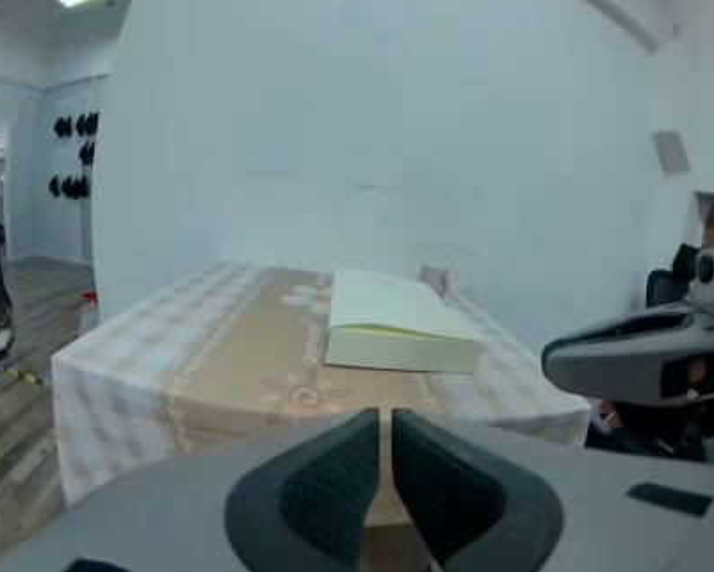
box (x, y) = <399, 330>
the spot at pixel <426, 245> range from camera = 834 mm
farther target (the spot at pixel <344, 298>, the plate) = not found
the spot at pixel <207, 79> z-depth = 664 mm
